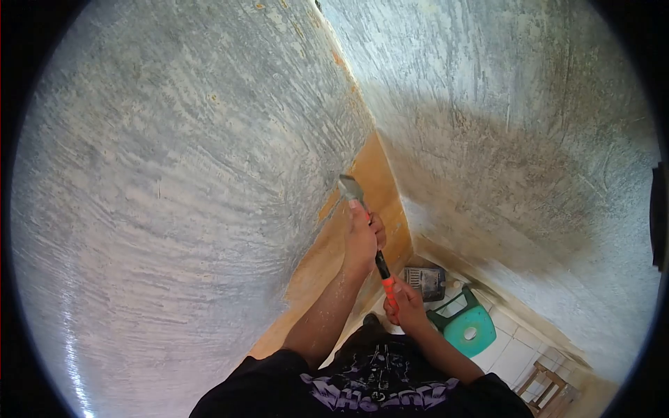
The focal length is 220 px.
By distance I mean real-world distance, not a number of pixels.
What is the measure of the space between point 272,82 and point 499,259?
26.15 inches

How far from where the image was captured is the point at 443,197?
0.440 metres

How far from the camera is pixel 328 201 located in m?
0.391

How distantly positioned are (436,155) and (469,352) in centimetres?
101.8

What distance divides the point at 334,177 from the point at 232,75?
0.240 meters

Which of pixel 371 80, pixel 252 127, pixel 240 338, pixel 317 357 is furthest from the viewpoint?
pixel 240 338

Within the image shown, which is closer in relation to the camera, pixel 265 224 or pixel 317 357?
pixel 265 224

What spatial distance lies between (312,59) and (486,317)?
111.6 centimetres

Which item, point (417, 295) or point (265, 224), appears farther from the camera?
point (417, 295)

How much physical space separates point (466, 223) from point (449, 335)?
65.7 cm

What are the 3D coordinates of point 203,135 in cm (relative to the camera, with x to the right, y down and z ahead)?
(-13.5, -8.0, 17.0)

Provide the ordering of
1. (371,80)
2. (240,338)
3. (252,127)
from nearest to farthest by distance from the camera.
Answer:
1. (252,127)
2. (371,80)
3. (240,338)

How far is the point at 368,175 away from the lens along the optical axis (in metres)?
0.447

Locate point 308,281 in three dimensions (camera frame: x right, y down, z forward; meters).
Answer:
(-0.076, 0.155, 0.499)

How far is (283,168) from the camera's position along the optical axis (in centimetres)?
27.4

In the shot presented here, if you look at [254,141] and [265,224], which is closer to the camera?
[254,141]

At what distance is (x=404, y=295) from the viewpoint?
1.264 feet

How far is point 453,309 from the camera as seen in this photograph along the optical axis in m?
1.184

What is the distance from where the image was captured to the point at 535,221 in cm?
23.2

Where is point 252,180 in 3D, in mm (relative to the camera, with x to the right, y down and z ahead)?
(-108, -45, 248)

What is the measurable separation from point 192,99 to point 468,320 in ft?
3.658

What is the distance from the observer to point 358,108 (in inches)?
12.30

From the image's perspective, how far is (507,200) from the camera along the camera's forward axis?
0.861 ft
